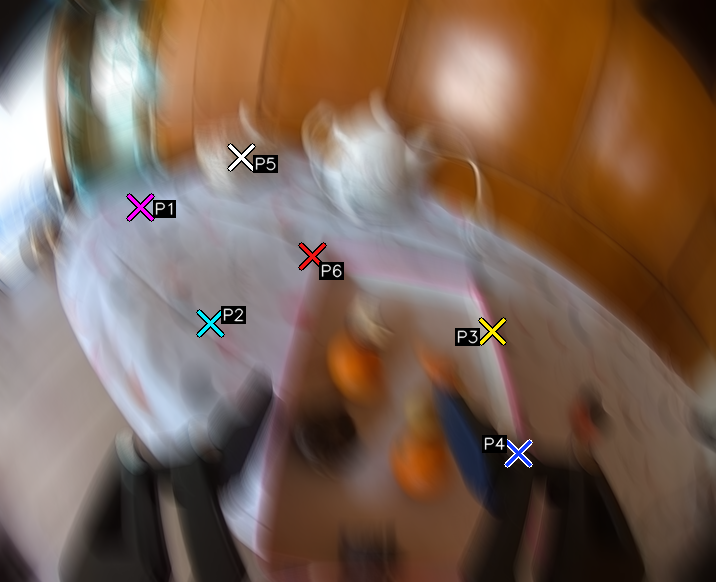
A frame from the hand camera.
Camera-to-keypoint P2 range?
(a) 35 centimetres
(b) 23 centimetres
b
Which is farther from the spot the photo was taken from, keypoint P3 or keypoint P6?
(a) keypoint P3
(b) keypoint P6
b
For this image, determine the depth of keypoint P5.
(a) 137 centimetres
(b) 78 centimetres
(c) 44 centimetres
c
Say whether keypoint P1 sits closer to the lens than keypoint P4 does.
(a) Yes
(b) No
b
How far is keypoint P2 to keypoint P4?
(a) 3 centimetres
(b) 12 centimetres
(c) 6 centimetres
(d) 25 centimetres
d
